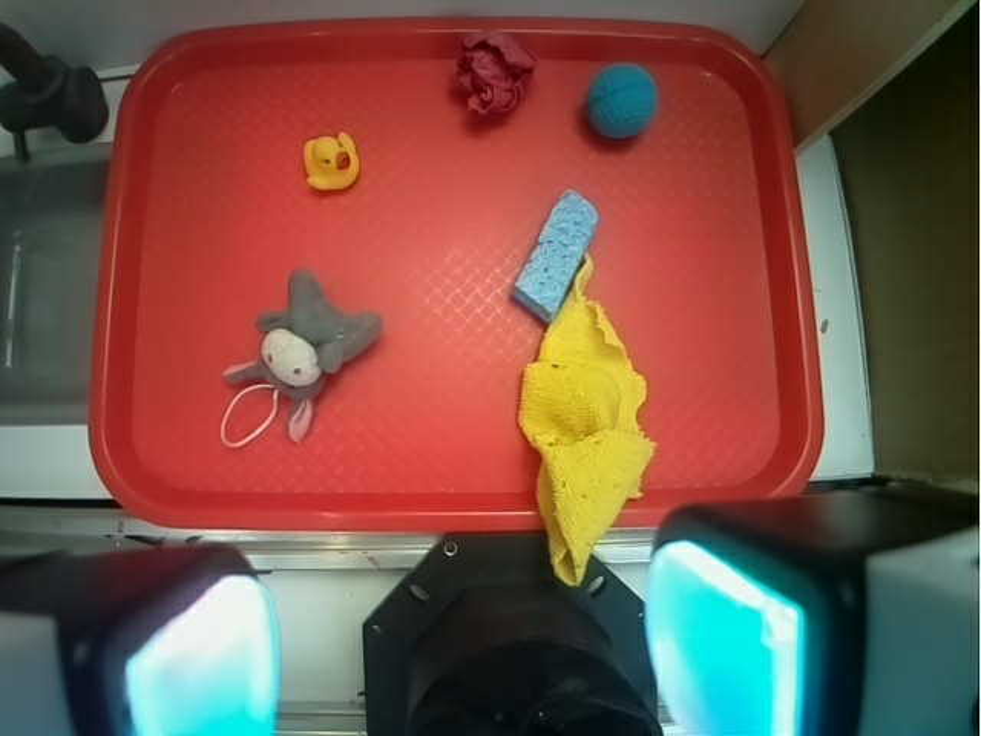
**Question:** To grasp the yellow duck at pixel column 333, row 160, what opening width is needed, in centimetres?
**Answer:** Looks like 3.3 cm.

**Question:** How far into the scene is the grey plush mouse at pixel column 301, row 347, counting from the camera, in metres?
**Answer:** Estimated at 0.271 m.

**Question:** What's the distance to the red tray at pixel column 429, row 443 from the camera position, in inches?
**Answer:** Approximately 11.8 in.

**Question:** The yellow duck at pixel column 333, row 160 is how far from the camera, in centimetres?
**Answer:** It's roughly 30.3 cm from the lens.

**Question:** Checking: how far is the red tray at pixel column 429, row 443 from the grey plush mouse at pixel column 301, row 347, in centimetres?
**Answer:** 9.2 cm or so.

